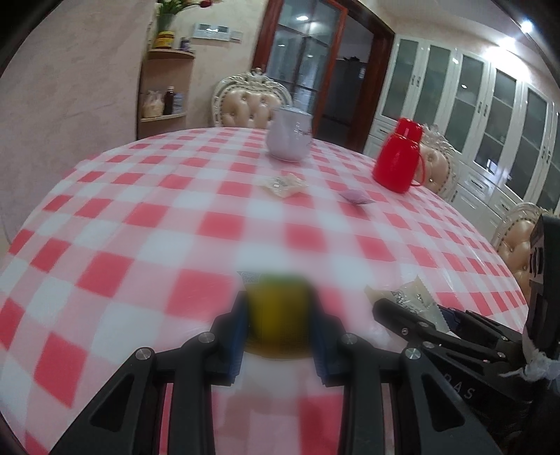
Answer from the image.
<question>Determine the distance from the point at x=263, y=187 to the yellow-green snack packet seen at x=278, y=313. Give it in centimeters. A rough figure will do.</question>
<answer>approximately 31 cm</answer>
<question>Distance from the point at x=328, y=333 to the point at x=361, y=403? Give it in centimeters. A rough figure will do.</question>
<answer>approximately 4 cm</answer>
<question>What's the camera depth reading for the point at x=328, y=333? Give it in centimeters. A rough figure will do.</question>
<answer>approximately 8 cm</answer>
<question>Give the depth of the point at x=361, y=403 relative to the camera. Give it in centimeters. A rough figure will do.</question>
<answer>approximately 4 cm</answer>
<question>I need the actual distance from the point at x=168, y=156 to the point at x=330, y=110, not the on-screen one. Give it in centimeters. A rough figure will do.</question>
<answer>approximately 256 cm</answer>
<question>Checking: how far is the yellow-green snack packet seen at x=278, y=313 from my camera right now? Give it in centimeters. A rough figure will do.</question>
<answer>approximately 11 cm</answer>
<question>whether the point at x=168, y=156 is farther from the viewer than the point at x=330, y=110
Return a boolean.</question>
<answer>false</answer>
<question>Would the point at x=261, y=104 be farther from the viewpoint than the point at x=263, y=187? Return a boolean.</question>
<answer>true</answer>
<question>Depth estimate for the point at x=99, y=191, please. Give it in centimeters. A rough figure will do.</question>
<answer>approximately 27 cm</answer>
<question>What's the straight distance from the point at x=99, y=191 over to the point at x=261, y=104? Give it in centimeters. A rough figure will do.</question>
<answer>approximately 118 cm</answer>
